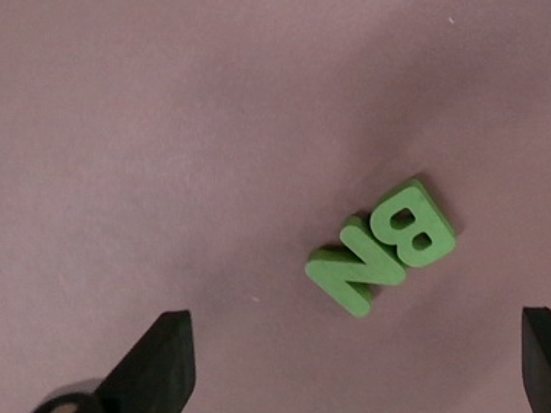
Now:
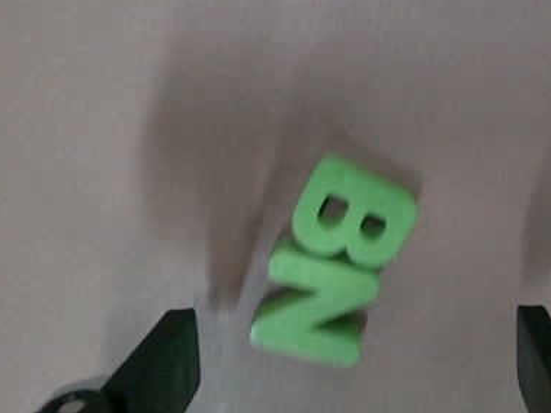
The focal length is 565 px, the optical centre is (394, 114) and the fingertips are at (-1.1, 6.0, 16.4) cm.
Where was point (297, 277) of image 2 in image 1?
[356, 246]
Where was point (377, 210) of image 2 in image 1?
[430, 233]
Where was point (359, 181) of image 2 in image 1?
[428, 210]
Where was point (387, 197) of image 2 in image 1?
[440, 227]
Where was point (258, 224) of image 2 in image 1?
[346, 199]
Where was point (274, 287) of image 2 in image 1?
[334, 242]
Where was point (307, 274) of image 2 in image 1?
[363, 248]
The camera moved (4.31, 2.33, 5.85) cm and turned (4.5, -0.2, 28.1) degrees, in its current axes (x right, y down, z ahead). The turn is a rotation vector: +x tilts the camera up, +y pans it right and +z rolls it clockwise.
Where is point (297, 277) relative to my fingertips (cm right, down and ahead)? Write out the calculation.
Match in image 1: (356, 246)
Lens distortion: small
Corrected for the turn = (356, 246) rotated by (-4.5, 0.2, -28.1) degrees = (436, 294)
Disparity in x = 436 - 297 = 139 px
Pixels from centre = 436 - 394 = 42 px
Depth = (focal length * move right - pixels from centre * move ahead) / disparity = (565 * 4.31 - 42 * 5.85) / 139 = (2435.15 - 245.7) / 139 = 2189.45 / 139 = 15.8 cm
Right of the camera = (x - centre x) * depth / focal length = (297 - 394) * 15.8 / 565 = -2.7 cm
Down from the camera = (y - centre y) * depth / focal length = (277 - 114) * 15.8 / 565 = 4.6 cm
From the fingertips = (right, down, depth) - fingertips = (-2.7, 4.6, 15.8) - (-1.1, 6.0, 16.4) = (-1.6, -1.4, -0.6) cm
Between the fingers? maybe
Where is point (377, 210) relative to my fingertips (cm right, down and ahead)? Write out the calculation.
Match in image 1: (430, 233)
Lens distortion: small
Corrected for the turn = (430, 233) rotated by (-4.5, 0.2, -28.1) degrees = (496, 246)
Disparity in x = 496 - 377 = 119 px
Pixels from centre = 496 - 394 = 102 px
Depth = (focal length * move right - pixels from centre * move ahead) / disparity = (565 * 4.31 - 102 * 5.85) / 119 = (2435.15 - 596.7) / 119 = 1838.45 / 119 = 15.4 cm
Right of the camera = (x - centre x) * depth / focal length = (377 - 394) * 15.4 / 565 = -0.5 cm
Down from the camera = (y - centre y) * depth / focal length = (210 - 114) * 15.4 / 565 = 2.6 cm
From the fingertips = (right, down, depth) - fingertips = (-0.5, 2.6, 15.4) - (-1.1, 6.0, 16.4) = (0.6, -3.4, -1.0) cm
Between the fingers? no
